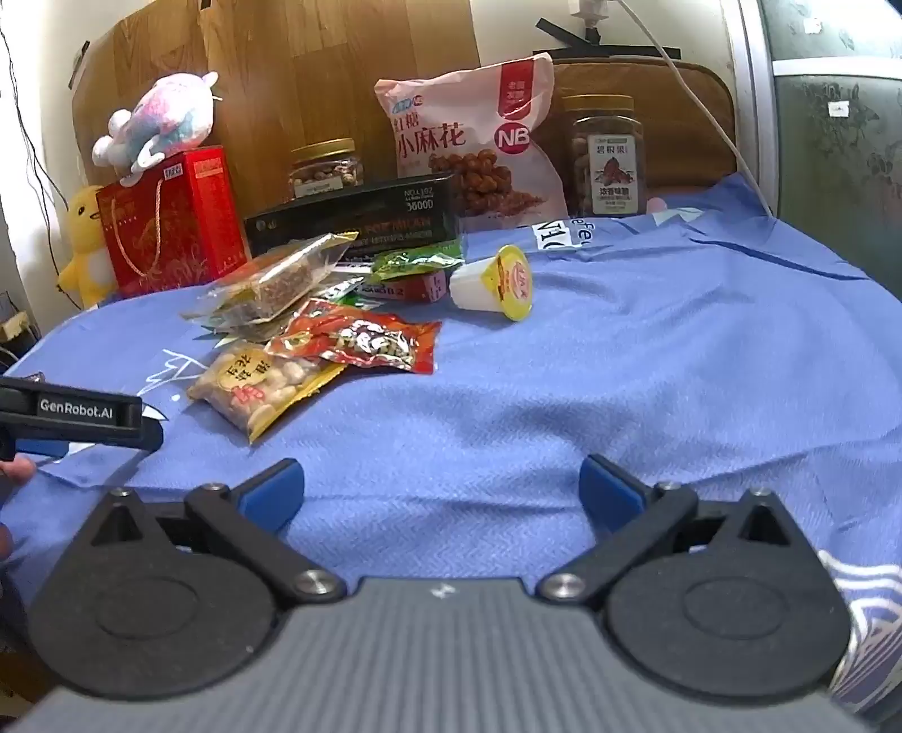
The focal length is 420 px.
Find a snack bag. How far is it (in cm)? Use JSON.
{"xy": [343, 334], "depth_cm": 22.7}
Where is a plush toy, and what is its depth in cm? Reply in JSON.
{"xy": [170, 120], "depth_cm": 39.2}
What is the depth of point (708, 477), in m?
0.13
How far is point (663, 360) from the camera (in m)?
0.19
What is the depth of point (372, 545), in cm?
12.8
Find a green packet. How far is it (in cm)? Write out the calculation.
Pixel: (430, 258)
Edge pixels: (372, 269), (462, 252)
Span in pixels = sqrt((462 - 372)**2 + (269 - 252)**2) = 92 px
Actual span ~ 6.7 cm
Depth = focal length * actual span / span in pixels = 420 * 6.7 / 92 = 30.6 cm
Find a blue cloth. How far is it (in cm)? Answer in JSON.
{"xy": [715, 352], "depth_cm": 18.5}
